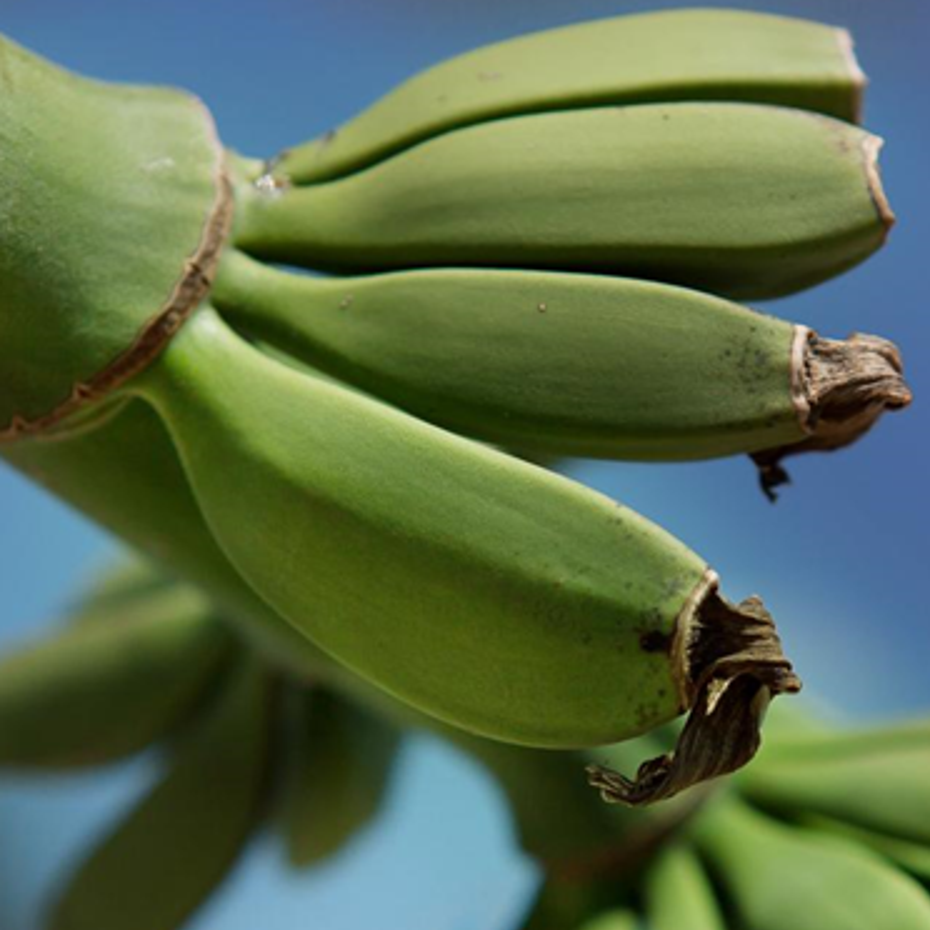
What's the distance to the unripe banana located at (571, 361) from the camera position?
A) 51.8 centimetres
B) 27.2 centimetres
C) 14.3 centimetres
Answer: A
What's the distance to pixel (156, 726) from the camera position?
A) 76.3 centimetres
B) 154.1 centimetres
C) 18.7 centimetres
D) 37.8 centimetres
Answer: A
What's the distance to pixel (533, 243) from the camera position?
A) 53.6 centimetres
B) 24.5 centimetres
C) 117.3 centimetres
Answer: A
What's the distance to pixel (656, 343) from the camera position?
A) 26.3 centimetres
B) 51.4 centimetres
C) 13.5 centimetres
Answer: B
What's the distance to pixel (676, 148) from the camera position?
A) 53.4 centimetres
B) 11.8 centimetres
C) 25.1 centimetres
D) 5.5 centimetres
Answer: A
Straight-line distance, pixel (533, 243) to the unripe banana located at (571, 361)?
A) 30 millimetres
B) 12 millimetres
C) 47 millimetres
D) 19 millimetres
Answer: A
